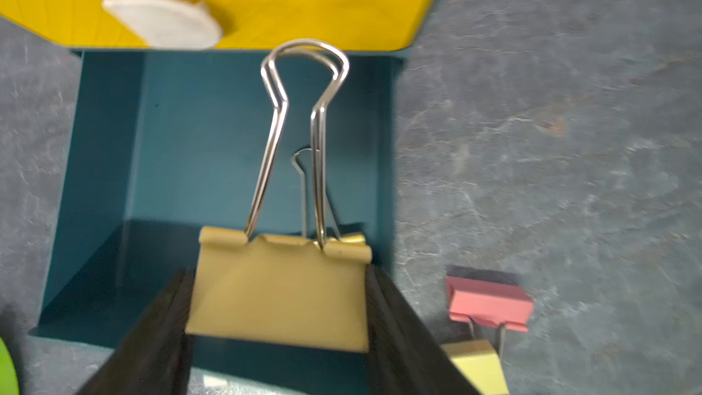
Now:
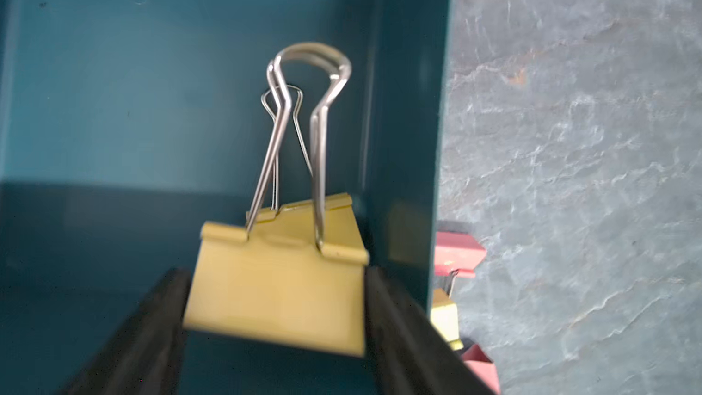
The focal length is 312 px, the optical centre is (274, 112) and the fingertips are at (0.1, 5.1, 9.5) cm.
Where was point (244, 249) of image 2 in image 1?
[245, 251]
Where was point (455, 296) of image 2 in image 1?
[507, 352]
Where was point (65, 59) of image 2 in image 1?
[167, 139]
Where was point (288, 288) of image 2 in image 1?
[289, 284]
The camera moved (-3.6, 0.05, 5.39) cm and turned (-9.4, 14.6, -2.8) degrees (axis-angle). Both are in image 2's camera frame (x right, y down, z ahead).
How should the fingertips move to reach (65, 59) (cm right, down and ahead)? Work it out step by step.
Match in image 1: (167, 139)
Lens distortion: small, but non-square pixels can throw off triangulation
Depth by eye ≈ 14.7 cm
Right of the camera ≈ -9.9 cm
Down from the camera ≈ -2.3 cm
Offset = (right, down, depth) - fingertips = (-9.9, -2.3, 14.7) - (0.1, 5.1, 9.5) = (-10.0, -7.4, 5.2) cm
Would the fingertips close on that exact spot? no
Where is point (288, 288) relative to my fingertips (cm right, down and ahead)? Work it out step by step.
Match in image 1: (289, 284)
Lens distortion: small
Corrected for the turn = (289, 284) rotated by (9.4, -14.6, 2.8) degrees = (203, 224)
Shift in x = 203 - 288 = -85 px
Pixels from centre = 203 - 274 = -71 px
Depth = (focal length * move right - pixels from centre * move ahead) / shift = (312 * (-3.6) - (-71) * 5.39) / (-85) = (-1123.2 - (-382.69)) / (-85) = -740.51 / (-85) = 8.7 cm
Right of the camera ≈ 0.4 cm
Down from the camera ≈ 4.6 cm
Offset = (right, down, depth) - fingertips = (0.4, 4.6, 8.7) - (0.1, 5.1, 9.5) = (0.3, -0.5, -0.8) cm
Would the fingertips close on that exact spot? yes
